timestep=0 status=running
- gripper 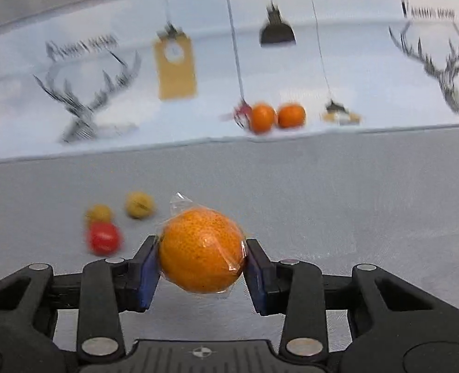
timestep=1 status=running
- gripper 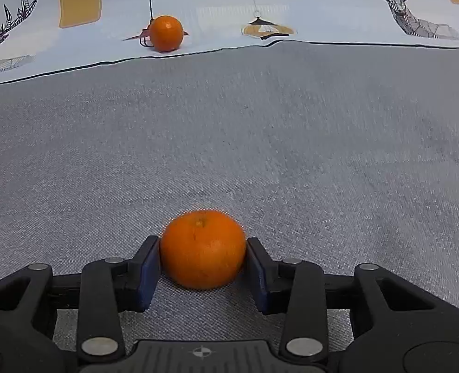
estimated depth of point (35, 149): 22cm.
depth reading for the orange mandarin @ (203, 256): 12cm.
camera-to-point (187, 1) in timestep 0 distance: 48cm.
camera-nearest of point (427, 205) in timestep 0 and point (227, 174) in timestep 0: Point (427, 205) in timestep 0.
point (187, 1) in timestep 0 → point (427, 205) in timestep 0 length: 44cm.
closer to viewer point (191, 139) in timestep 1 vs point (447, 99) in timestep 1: Point (191, 139) in timestep 1.
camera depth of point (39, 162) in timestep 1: 21cm.
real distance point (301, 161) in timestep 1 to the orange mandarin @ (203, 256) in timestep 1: 11cm.
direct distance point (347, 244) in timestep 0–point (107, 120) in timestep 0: 39cm.
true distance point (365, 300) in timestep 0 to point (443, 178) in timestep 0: 33cm.
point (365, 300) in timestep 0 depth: 8cm.
